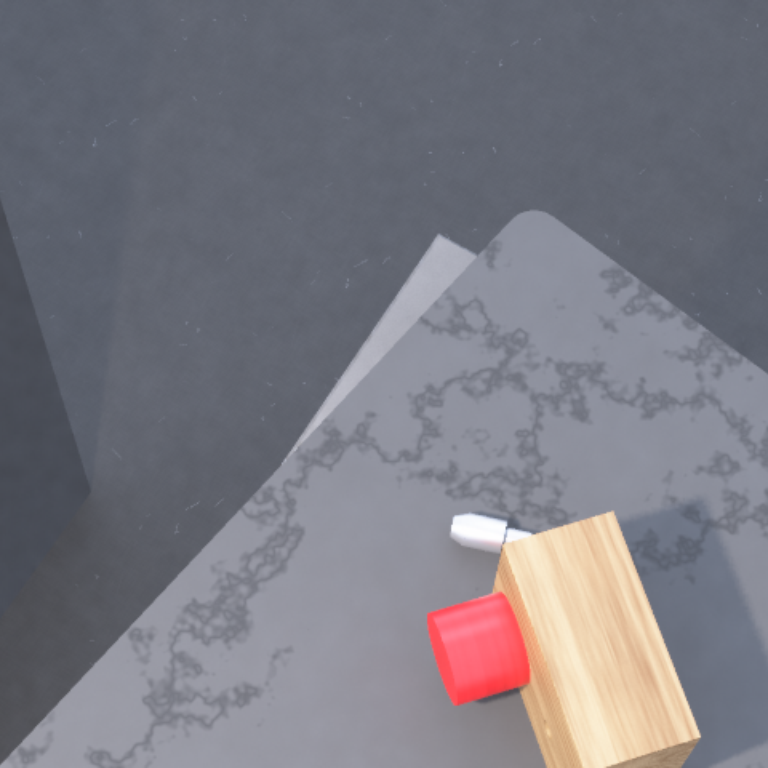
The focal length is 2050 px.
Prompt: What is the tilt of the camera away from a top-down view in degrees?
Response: 24°

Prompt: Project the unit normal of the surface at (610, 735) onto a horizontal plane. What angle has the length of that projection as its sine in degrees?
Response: 0°

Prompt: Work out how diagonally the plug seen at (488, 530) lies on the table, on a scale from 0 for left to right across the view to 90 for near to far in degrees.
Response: 12°

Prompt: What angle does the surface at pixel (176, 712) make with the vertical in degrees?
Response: 90°

